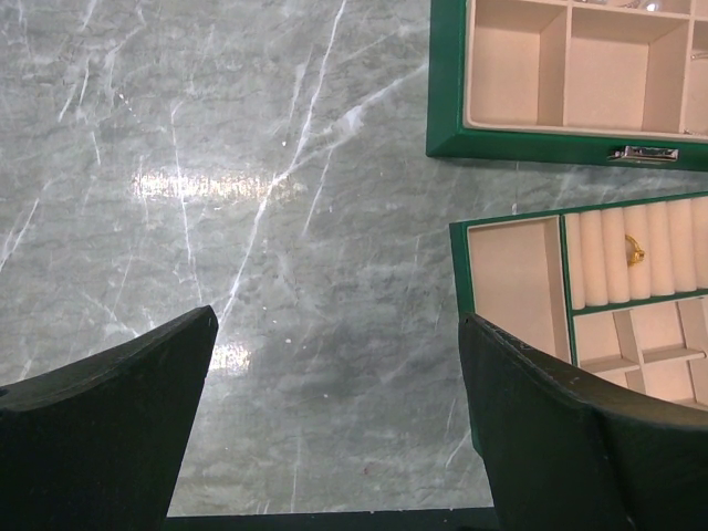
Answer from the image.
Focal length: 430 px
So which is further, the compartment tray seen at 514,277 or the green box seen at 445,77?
compartment tray
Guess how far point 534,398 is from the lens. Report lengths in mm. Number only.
86
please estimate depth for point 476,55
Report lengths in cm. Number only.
27.9
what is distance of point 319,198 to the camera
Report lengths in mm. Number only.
278
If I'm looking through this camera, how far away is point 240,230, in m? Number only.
0.274
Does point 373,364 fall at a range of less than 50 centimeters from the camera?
yes
